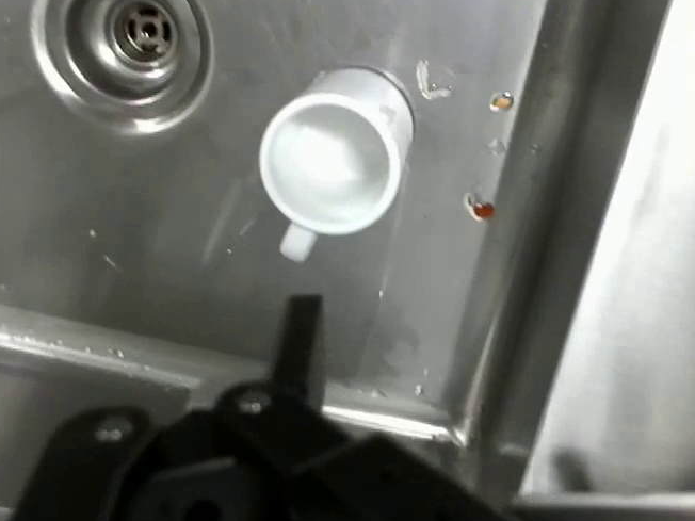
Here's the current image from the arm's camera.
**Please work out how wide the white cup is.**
8.7 cm.

